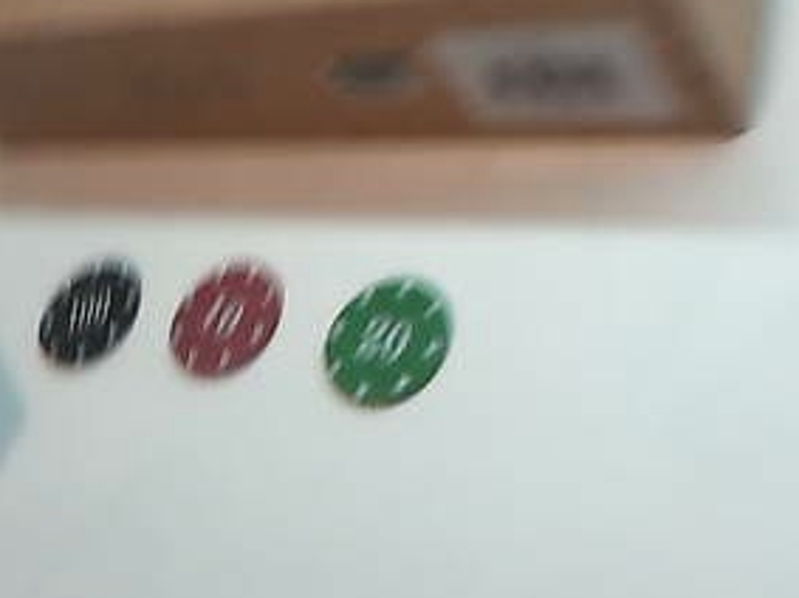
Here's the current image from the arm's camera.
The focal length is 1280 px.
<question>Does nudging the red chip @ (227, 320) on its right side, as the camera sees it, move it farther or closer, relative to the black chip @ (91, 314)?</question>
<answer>Closer.</answer>
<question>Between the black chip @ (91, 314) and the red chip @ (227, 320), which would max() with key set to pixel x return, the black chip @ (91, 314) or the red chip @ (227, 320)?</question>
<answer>The red chip.</answer>
